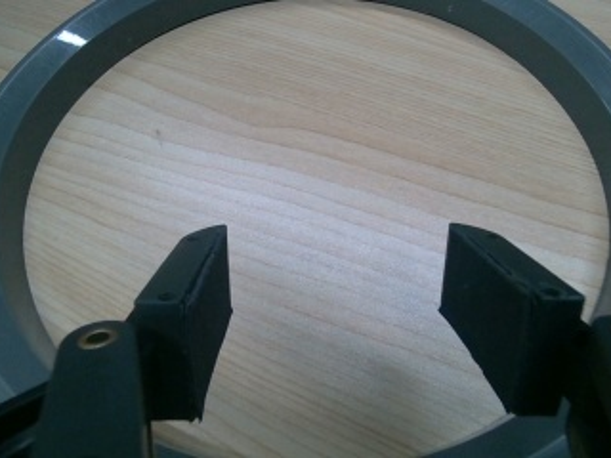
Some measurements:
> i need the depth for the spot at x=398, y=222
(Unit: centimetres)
15.2
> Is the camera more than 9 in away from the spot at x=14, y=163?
No.
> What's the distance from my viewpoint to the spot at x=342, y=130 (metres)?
0.176
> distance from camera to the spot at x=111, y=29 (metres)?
0.195
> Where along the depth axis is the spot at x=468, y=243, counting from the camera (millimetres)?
90
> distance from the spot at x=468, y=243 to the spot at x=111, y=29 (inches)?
7.6
